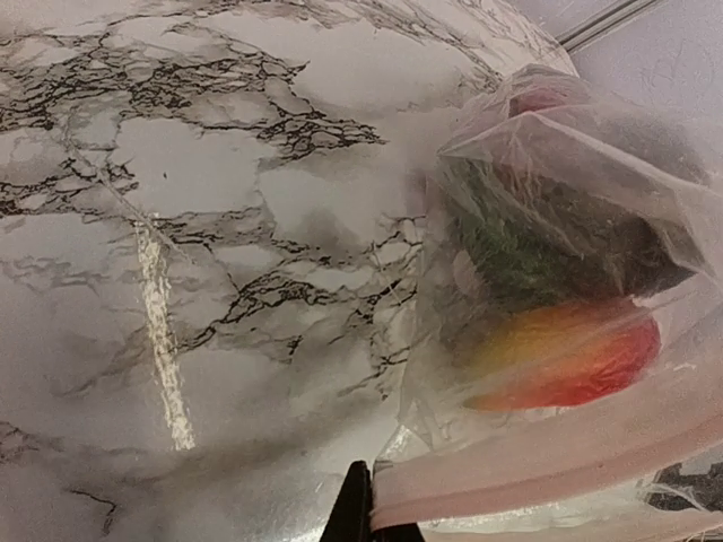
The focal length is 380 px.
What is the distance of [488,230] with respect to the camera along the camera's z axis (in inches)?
7.84

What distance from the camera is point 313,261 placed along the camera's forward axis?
0.478 ft

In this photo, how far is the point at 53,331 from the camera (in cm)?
8.6

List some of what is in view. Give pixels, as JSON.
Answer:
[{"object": "bag", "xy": [565, 283]}]

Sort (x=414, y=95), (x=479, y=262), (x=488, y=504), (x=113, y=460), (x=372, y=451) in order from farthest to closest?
(x=414, y=95) → (x=479, y=262) → (x=372, y=451) → (x=113, y=460) → (x=488, y=504)

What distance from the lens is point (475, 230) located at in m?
0.200

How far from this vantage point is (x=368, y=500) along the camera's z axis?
2.94 inches

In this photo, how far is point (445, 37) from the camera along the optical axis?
0.267 m

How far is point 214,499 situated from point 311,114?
0.161 meters

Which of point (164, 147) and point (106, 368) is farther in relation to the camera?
point (164, 147)

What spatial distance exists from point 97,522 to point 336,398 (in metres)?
0.095

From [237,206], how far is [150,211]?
3.3 cm

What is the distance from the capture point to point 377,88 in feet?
0.645

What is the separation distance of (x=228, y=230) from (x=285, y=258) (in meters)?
0.023

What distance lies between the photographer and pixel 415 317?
169 millimetres

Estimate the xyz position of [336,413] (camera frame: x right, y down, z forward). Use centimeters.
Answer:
(-1.2, 5.0, 13.5)

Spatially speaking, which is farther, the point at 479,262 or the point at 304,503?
the point at 479,262

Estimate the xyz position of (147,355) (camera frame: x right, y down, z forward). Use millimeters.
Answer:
(-68, 24, 102)
